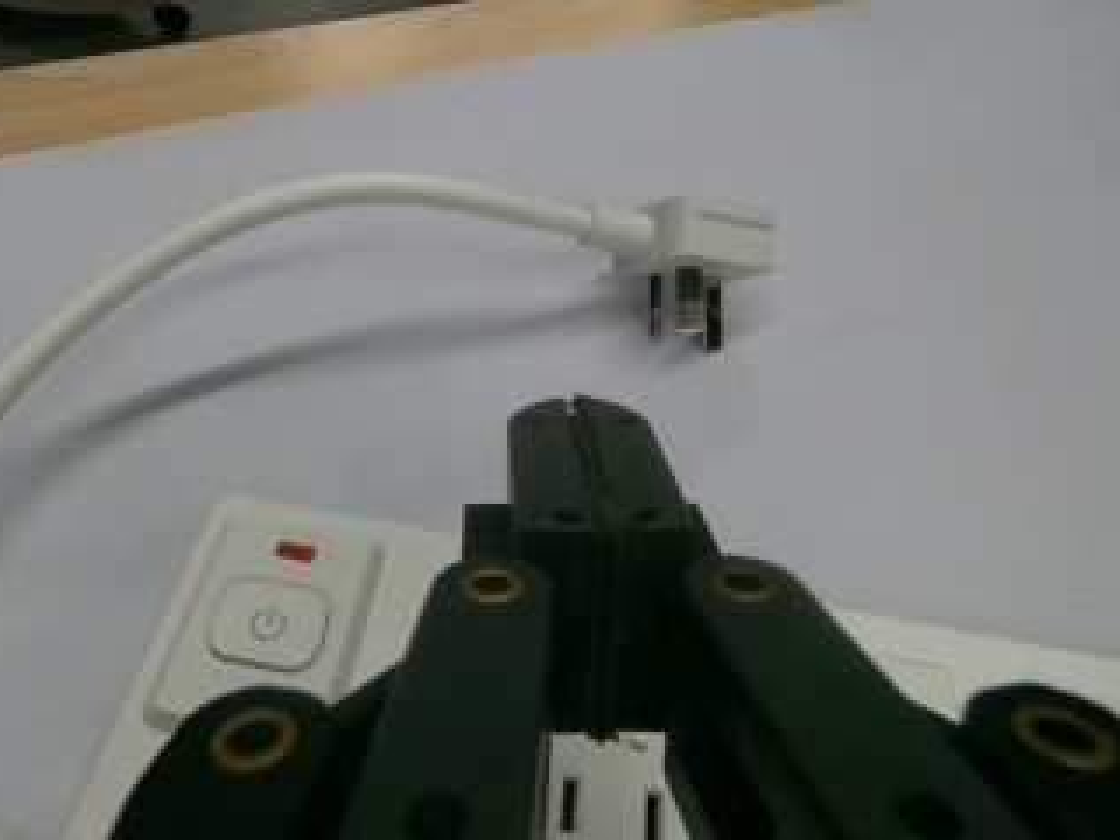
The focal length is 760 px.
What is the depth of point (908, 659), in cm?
13.5
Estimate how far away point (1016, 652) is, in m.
0.14
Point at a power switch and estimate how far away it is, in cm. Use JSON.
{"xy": [267, 628], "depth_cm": 12.3}
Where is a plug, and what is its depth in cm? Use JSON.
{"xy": [691, 243], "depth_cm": 19.0}
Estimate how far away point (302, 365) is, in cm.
19.6
